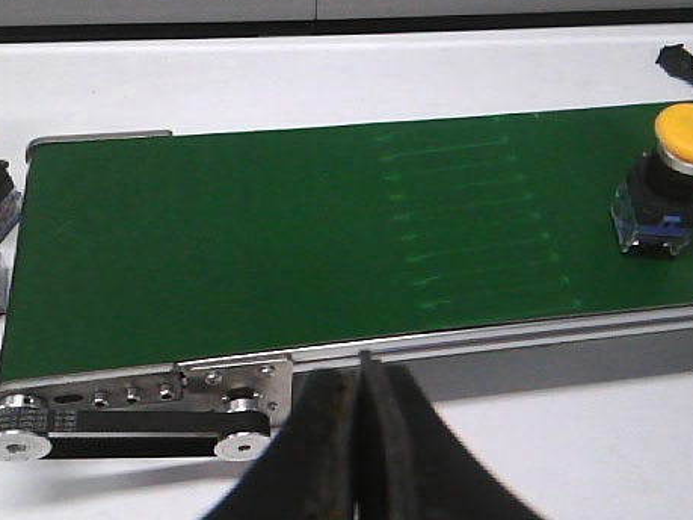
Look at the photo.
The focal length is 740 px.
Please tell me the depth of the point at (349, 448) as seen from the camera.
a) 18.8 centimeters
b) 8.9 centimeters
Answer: b) 8.9 centimeters
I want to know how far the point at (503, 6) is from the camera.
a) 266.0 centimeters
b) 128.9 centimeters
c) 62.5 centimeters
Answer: c) 62.5 centimeters
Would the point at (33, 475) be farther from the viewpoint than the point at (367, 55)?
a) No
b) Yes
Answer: a) No
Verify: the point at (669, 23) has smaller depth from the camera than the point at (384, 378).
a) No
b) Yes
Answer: a) No
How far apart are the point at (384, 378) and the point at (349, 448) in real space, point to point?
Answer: 2.0 centimeters
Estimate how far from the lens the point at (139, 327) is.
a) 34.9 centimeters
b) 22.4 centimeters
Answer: a) 34.9 centimeters
